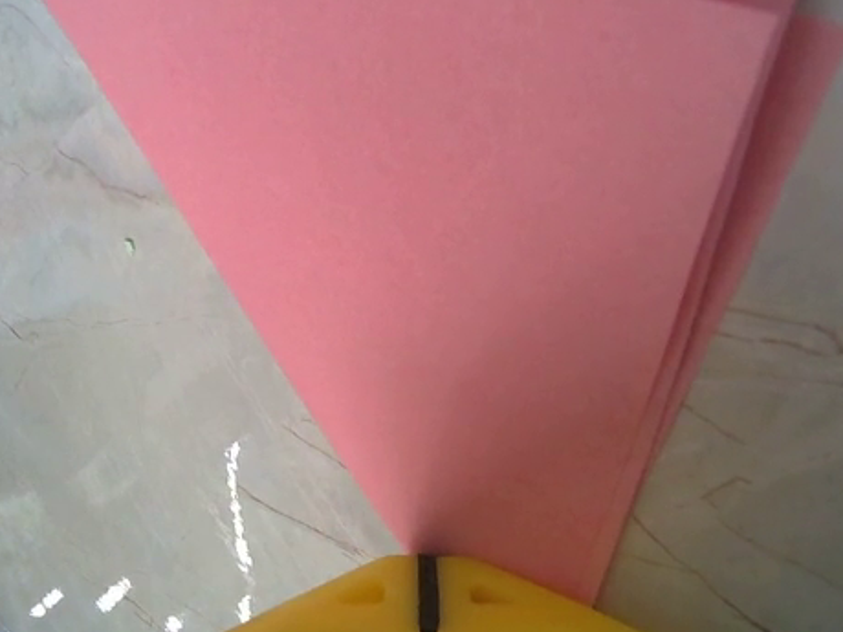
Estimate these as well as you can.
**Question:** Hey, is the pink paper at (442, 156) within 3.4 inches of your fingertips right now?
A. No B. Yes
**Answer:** B

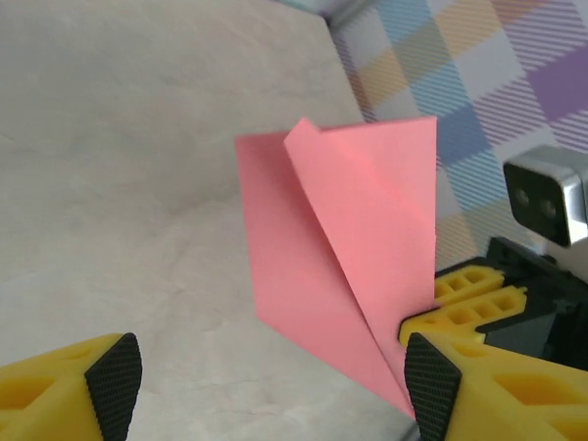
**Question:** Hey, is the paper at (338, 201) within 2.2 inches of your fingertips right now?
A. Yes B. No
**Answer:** B

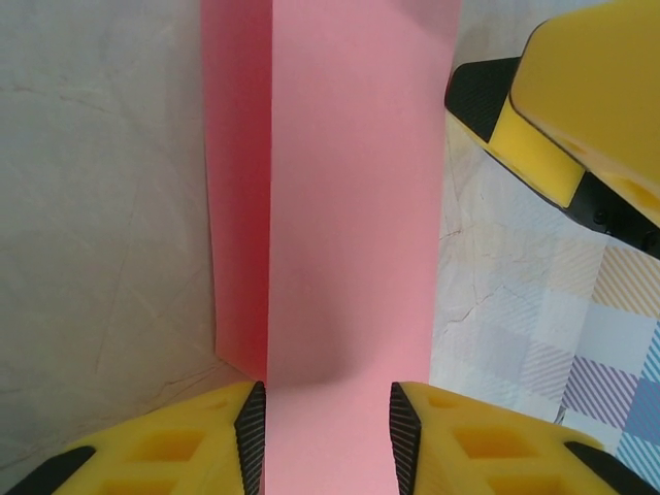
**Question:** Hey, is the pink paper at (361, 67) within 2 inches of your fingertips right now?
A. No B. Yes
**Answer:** A

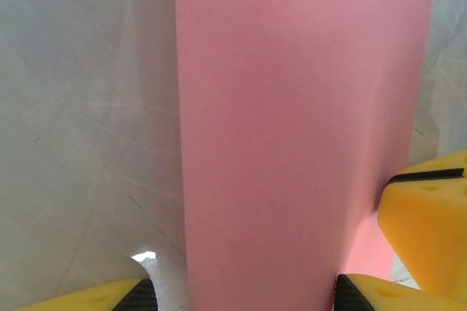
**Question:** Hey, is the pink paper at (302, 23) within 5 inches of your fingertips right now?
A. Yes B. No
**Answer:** A

